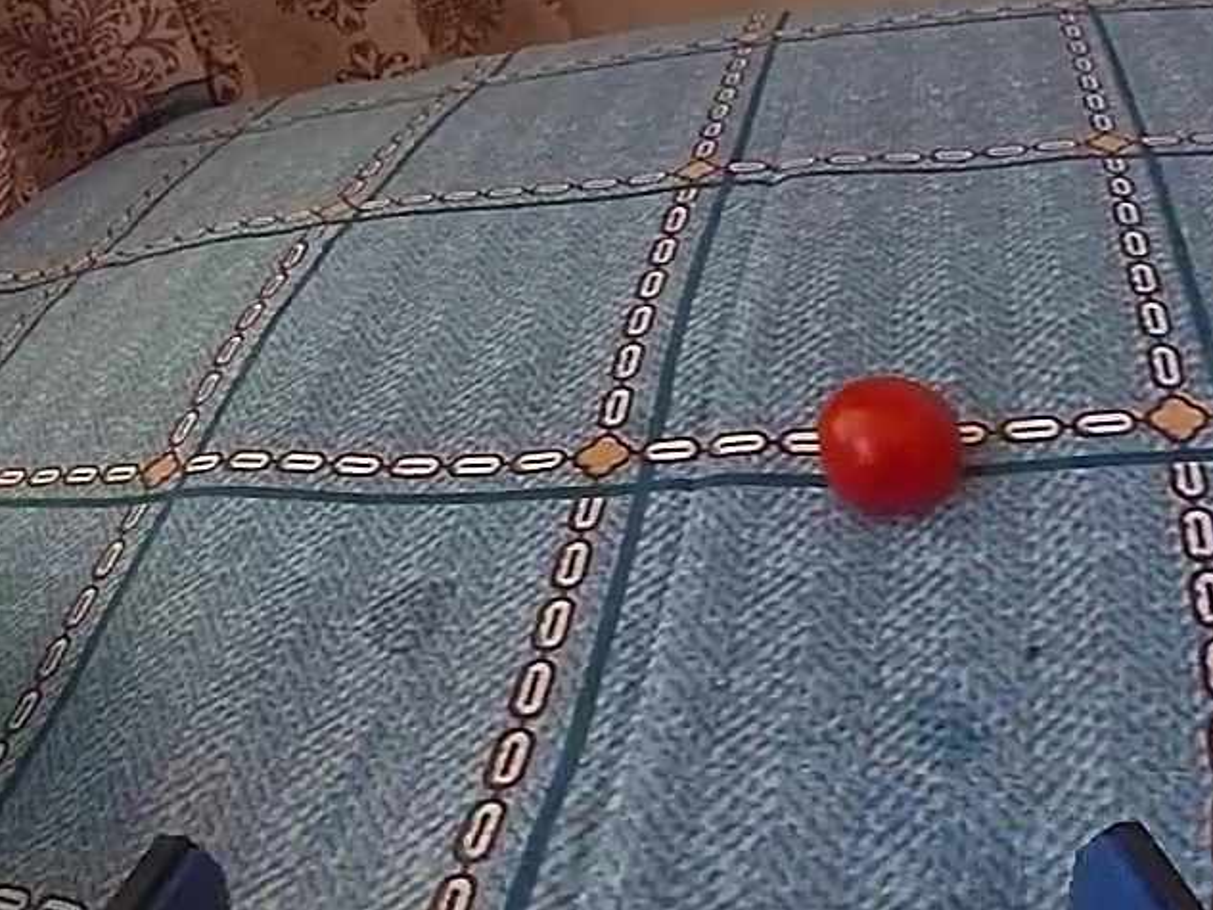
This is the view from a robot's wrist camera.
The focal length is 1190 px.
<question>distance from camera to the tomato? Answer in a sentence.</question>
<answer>Its depth is about 22.2 centimetres.</answer>
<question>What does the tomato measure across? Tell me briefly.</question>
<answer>About 2.8 centimetres across.</answer>
